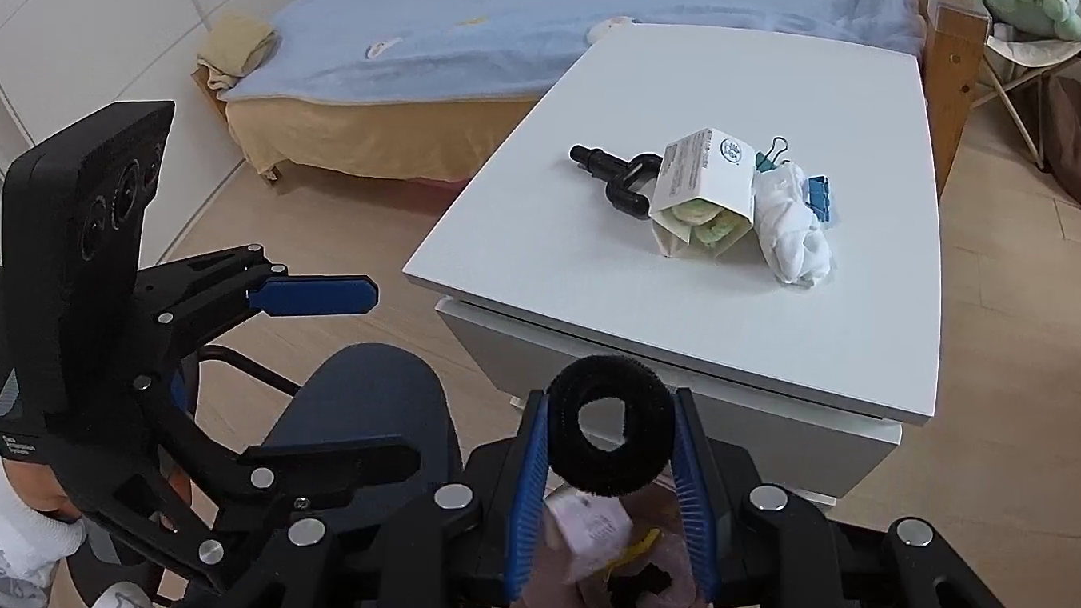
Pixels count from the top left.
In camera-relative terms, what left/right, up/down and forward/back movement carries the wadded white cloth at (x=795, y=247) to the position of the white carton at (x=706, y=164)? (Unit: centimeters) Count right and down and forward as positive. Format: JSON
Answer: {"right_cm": -4.3, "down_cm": -4.8, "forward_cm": 2.2}
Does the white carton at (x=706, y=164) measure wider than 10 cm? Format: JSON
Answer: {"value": false}
